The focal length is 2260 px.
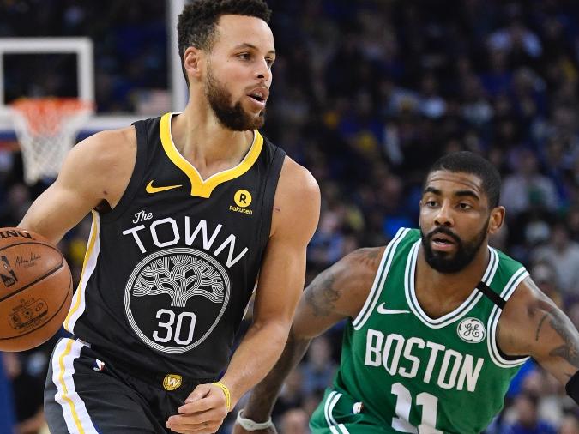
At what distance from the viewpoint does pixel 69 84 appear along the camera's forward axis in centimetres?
2119

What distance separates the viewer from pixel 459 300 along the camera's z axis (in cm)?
938

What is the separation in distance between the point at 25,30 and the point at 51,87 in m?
0.58

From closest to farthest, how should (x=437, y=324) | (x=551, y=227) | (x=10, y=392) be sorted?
(x=437, y=324), (x=10, y=392), (x=551, y=227)

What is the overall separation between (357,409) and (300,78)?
20.1 m

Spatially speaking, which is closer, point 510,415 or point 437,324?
point 437,324

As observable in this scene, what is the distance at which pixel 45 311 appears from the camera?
7.93m

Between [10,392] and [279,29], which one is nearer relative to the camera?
[10,392]

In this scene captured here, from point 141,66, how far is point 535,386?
32.0 feet

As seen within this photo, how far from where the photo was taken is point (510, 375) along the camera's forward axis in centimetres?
943

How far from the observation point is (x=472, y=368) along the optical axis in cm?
926

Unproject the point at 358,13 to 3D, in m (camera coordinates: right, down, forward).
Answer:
(0.97, -2.88, 31.90)

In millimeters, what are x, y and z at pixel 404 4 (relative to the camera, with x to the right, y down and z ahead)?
(1657, -3060, 32543)

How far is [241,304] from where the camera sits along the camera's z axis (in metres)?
8.27

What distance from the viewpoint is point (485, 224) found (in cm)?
930

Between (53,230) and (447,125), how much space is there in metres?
20.8

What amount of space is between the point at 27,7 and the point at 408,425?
12.9m

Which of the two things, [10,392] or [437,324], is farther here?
[10,392]

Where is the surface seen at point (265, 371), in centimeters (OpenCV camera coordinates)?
(-9, 55, 806)

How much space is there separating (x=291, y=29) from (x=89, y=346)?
75.5 feet

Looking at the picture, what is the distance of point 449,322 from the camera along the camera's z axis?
9303 millimetres

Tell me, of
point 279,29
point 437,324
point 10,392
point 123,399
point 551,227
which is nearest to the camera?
point 123,399

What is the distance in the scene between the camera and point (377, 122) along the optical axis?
29.2 m
